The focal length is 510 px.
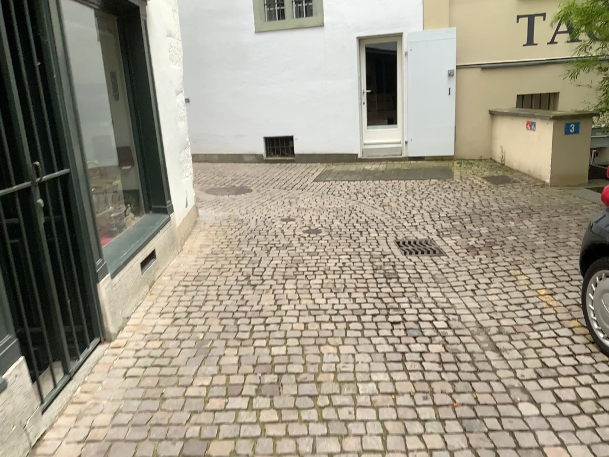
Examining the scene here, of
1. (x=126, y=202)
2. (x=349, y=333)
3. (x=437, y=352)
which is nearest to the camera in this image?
(x=437, y=352)

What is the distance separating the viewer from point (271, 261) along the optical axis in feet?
15.0

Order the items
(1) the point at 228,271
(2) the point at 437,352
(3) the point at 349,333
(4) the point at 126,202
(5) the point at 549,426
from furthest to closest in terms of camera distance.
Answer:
(4) the point at 126,202 > (1) the point at 228,271 > (3) the point at 349,333 > (2) the point at 437,352 > (5) the point at 549,426

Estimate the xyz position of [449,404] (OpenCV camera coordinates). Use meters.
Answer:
(0.71, 0.84, 2.41)

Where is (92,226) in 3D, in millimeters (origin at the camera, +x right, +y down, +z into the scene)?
(-1245, -16, 3062)

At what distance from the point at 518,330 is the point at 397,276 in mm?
1192

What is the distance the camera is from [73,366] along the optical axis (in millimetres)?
2773

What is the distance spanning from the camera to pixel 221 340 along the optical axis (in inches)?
122

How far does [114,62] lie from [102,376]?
2.86 meters

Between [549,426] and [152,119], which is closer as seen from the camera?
[549,426]

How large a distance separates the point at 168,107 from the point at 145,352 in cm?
255

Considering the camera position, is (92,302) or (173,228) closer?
(92,302)

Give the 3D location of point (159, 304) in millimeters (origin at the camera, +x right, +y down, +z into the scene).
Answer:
(-1010, 548, 3668)

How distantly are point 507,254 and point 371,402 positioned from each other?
8.52ft

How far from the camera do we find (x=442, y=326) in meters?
3.22

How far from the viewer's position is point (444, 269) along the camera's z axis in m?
4.24

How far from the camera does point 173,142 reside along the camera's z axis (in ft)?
15.8

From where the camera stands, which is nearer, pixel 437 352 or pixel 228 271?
pixel 437 352

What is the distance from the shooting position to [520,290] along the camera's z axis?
12.1ft

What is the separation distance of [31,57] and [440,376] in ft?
8.70

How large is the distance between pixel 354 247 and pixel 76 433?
3139mm

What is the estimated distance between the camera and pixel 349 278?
410 cm

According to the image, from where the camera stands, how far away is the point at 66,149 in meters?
2.83
